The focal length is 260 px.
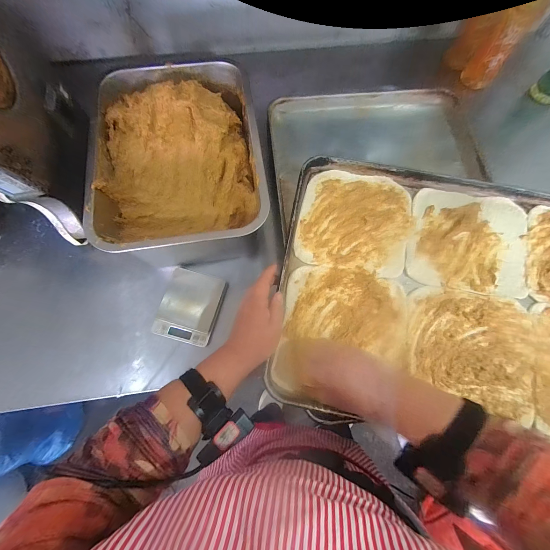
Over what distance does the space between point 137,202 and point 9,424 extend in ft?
2.987

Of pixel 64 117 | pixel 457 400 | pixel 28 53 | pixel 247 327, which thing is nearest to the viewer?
pixel 457 400

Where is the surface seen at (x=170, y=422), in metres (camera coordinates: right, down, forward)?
(-0.111, 0.157, 0.279)

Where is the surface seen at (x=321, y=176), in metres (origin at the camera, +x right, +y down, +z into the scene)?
(0.083, -0.178, 0.475)

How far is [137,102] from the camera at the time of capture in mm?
455

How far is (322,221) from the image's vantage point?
1.458ft

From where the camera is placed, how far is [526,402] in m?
0.373

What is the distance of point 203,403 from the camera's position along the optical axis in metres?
0.304

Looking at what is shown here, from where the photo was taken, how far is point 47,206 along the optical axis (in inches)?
16.56

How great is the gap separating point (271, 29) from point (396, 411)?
0.905m

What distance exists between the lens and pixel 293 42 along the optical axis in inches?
28.60

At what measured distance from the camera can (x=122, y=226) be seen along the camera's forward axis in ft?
1.437

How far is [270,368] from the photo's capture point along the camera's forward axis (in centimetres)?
36.0

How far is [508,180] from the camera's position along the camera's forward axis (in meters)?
0.754

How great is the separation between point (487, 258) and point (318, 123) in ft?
1.323

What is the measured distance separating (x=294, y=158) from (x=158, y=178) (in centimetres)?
26.1

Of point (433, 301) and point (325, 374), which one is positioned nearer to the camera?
point (325, 374)

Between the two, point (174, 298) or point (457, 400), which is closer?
point (457, 400)

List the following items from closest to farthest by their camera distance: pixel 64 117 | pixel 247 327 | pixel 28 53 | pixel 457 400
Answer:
pixel 457 400
pixel 247 327
pixel 28 53
pixel 64 117

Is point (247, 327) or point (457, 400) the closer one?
point (457, 400)

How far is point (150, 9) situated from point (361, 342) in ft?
2.811

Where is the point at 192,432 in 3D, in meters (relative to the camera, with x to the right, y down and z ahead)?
(-0.093, 0.177, 0.294)

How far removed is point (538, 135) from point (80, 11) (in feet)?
3.805
